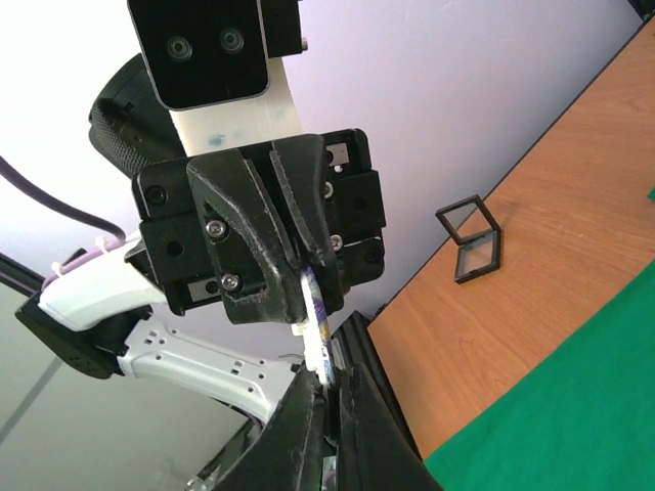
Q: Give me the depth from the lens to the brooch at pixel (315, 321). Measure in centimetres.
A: 9.0 centimetres
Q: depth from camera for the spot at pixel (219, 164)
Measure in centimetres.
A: 14.1 centimetres
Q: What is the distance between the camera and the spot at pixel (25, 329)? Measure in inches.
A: 30.7 inches
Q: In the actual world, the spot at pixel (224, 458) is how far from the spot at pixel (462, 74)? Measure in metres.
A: 0.899 metres
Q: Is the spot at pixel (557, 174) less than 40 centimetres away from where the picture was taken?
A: no
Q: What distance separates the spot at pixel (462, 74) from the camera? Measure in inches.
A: 26.5 inches
